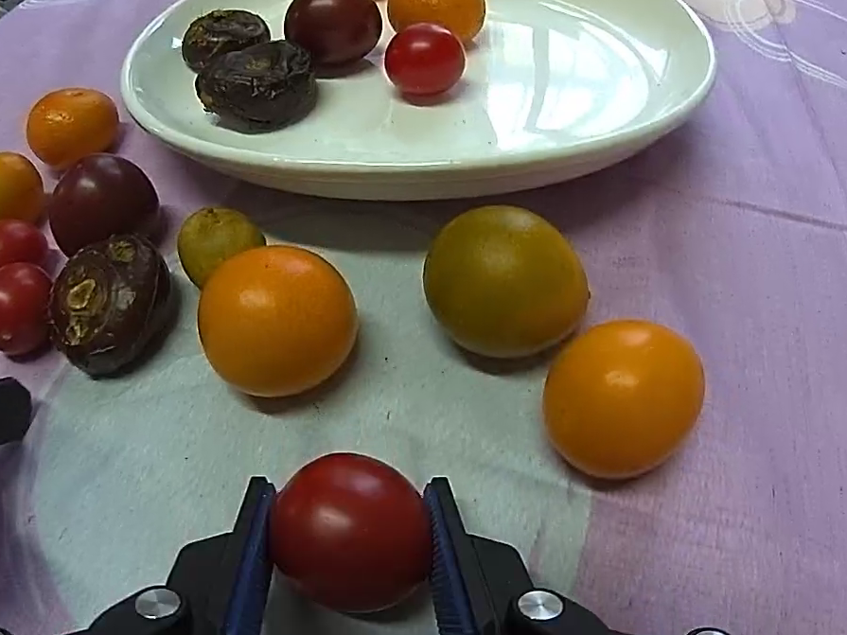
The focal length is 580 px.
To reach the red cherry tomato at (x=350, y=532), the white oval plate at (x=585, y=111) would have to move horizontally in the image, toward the left.
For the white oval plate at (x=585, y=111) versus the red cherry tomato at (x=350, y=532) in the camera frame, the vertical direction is up.
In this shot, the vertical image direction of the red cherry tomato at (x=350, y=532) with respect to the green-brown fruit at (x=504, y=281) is down.
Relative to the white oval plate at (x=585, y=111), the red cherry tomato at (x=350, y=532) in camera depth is closer.
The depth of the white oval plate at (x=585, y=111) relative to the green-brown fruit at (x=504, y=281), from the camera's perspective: farther.
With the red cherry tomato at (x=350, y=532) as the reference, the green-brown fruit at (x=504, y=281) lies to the right in the picture.
